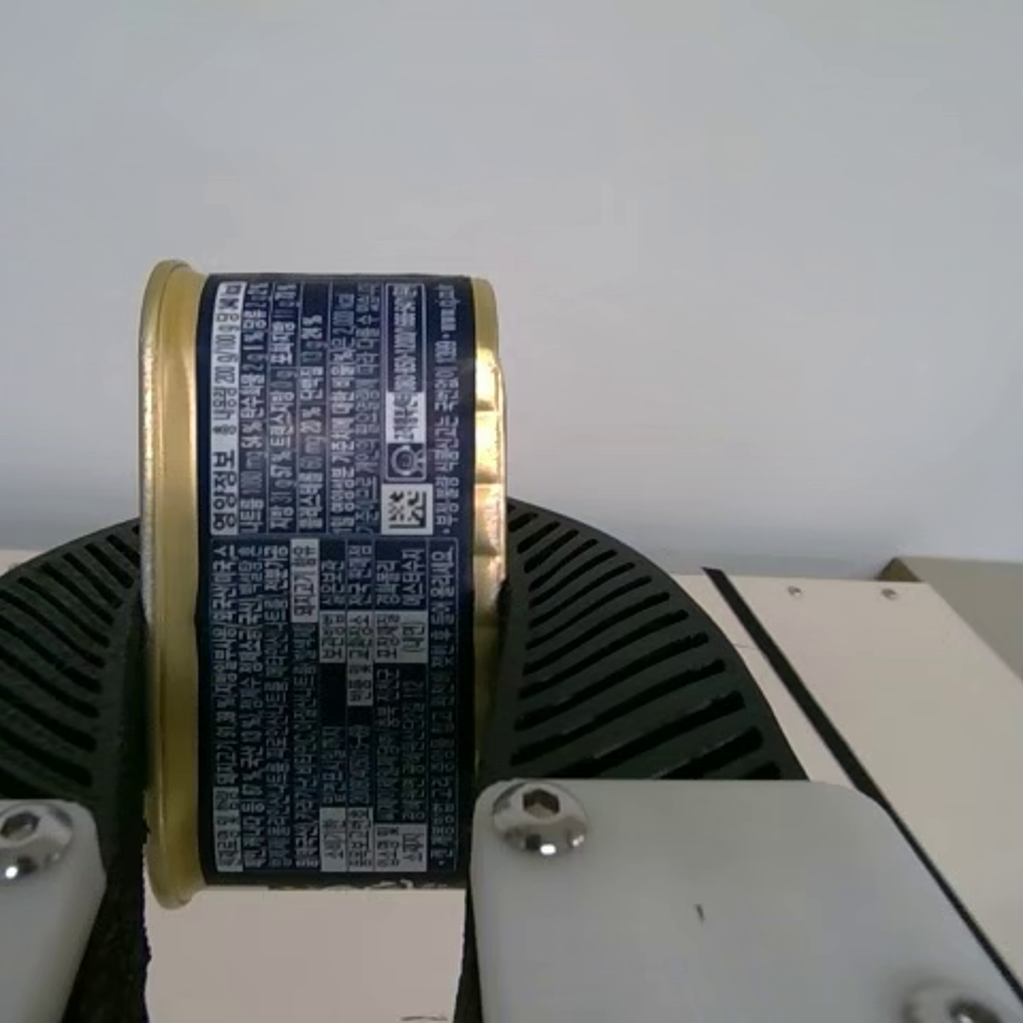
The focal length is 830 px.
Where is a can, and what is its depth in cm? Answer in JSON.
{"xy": [322, 414], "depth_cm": 10.4}
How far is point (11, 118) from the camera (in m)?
0.464
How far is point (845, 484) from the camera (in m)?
0.872
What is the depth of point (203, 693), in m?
0.104
